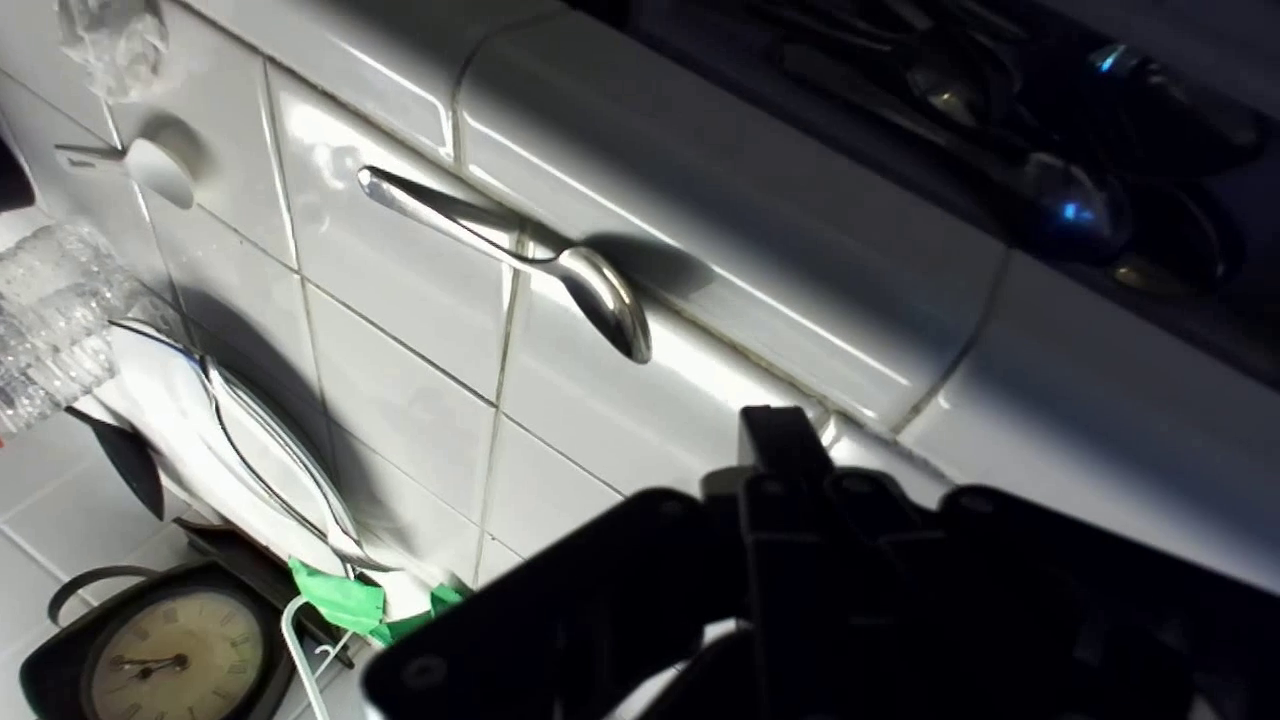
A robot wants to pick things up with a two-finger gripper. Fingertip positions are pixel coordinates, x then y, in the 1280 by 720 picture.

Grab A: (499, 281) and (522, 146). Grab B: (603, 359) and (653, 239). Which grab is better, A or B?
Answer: B

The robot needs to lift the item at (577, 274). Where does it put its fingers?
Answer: [[588, 348], [638, 229]]

